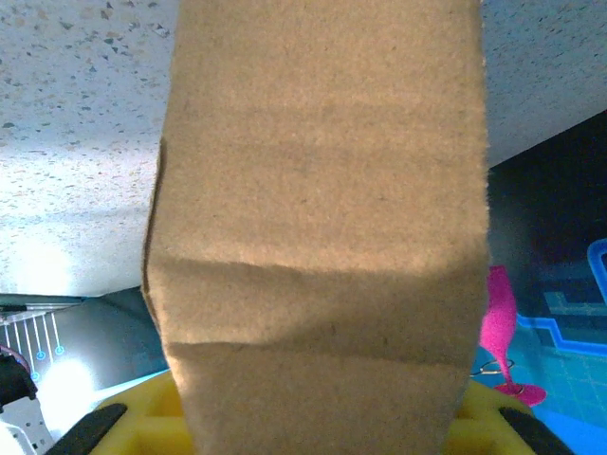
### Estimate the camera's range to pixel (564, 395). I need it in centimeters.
I'd estimate 56 centimeters.

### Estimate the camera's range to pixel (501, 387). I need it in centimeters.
I'd estimate 49 centimeters.

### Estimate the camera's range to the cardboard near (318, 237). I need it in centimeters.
I'd estimate 5 centimeters.

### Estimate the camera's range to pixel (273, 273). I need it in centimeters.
I'd estimate 5 centimeters.

